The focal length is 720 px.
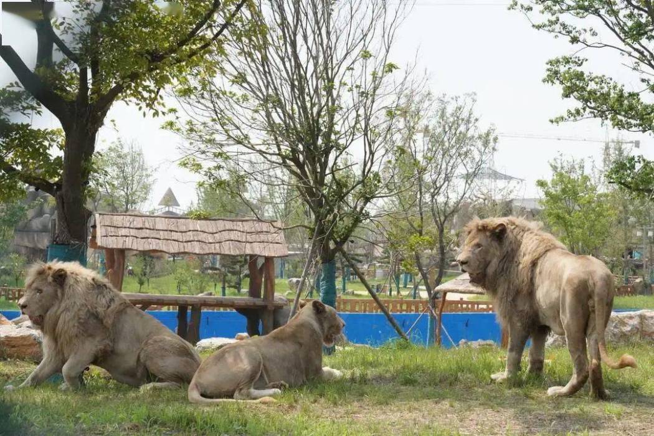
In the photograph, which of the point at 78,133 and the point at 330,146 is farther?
the point at 330,146

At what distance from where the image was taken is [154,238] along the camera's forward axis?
18.4m

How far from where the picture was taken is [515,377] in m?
7.88

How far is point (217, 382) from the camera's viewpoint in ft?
24.2

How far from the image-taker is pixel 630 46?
593 inches

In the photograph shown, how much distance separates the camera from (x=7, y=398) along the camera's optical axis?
202 inches

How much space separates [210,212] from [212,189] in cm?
107

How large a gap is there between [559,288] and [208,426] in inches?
148

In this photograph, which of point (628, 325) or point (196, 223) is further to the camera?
point (196, 223)

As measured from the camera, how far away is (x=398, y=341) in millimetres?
13203

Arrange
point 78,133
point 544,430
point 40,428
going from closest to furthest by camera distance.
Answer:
point 40,428
point 544,430
point 78,133

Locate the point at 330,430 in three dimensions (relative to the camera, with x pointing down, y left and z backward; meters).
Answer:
(1.66, -0.03, -5.63)

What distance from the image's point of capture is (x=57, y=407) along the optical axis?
20.7ft

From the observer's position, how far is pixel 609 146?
167ft

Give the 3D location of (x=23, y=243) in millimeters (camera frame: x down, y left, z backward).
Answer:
(842, 9887, -23484)

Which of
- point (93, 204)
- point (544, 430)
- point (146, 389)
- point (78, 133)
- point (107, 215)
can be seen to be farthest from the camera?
point (93, 204)

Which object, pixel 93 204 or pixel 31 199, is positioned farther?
pixel 93 204

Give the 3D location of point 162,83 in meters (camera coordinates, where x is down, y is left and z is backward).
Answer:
(-1.88, 2.29, -10.04)

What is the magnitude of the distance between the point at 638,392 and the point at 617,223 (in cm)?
4867

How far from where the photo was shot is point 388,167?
17.1 meters

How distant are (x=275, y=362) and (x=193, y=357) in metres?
1.11

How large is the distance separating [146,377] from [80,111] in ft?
11.4

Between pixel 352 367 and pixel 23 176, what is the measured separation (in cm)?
483
